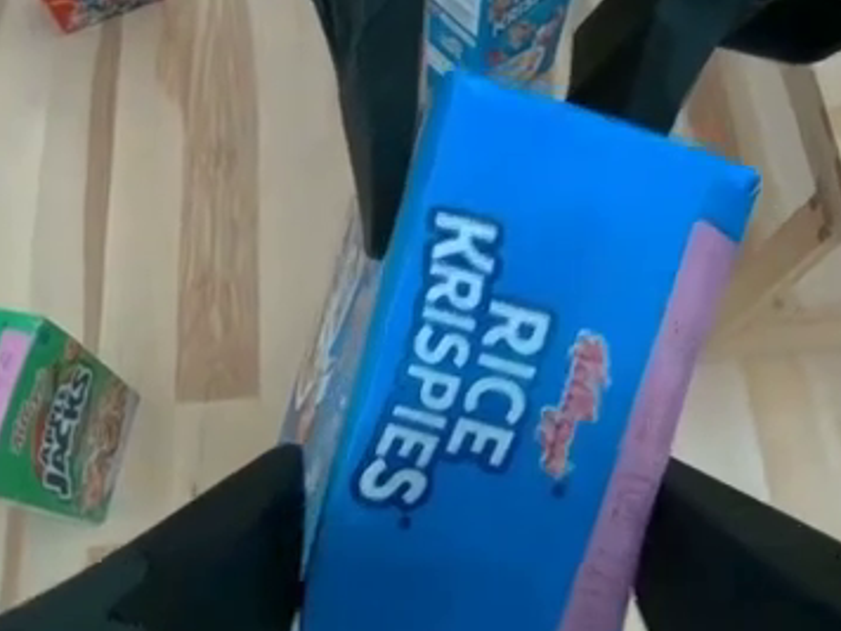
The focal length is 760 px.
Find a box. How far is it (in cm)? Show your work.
Pixel: (516, 381)
Edge pixels: (365, 356), (667, 442)
Size in pixels = sqrt((667 - 365)**2 + (442 - 356)**2) = 314 px
Real size ~ 3.7 cm
Depth = focal length * real size / size in pixels = 760 * 3.7 / 314 = 9.0 cm
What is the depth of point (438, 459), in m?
0.088
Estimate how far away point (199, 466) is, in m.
0.405
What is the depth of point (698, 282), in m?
0.088
